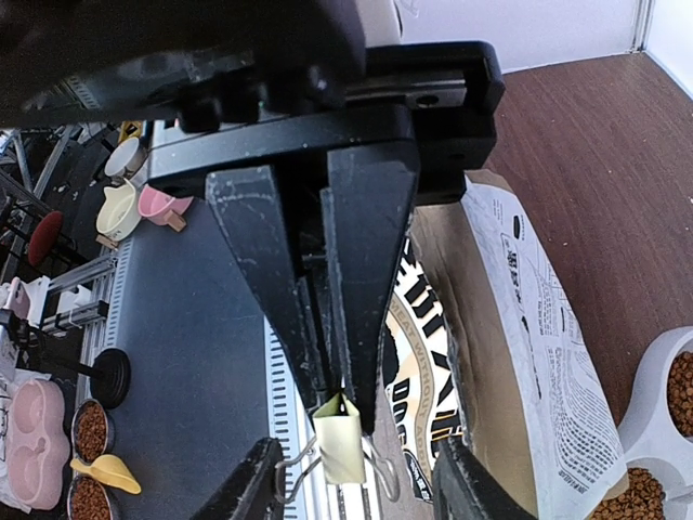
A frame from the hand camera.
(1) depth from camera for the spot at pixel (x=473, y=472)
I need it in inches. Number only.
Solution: 2.7
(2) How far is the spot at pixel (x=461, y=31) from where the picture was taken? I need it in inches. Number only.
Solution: 22.5
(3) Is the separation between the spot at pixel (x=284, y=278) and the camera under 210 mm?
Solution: yes
